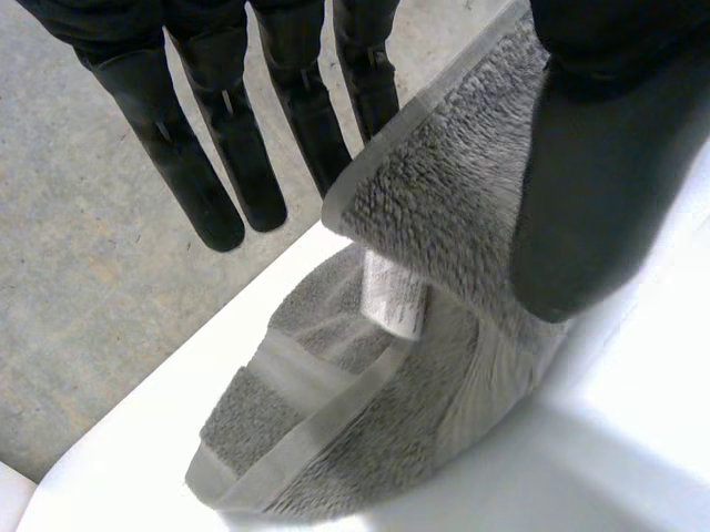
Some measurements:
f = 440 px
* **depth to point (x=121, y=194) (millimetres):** 580
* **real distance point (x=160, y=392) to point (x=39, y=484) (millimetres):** 207
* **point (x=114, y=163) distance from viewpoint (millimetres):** 572
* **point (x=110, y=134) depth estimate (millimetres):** 566
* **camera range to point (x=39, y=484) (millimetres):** 558
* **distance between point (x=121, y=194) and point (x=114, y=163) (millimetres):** 41
